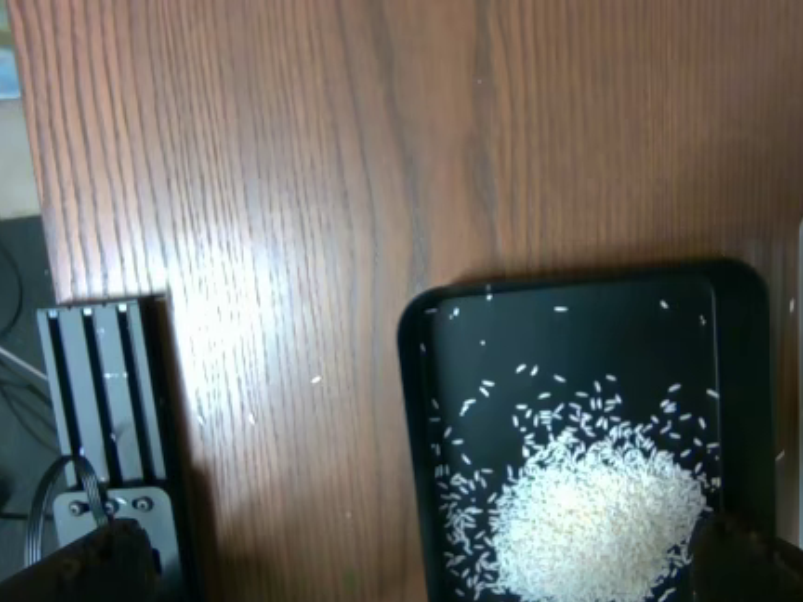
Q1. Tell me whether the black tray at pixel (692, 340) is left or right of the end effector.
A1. right

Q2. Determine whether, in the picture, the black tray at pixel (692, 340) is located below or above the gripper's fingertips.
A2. above

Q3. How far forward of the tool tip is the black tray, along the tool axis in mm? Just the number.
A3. 236

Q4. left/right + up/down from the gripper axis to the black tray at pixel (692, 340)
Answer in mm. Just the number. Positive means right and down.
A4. 157, 82

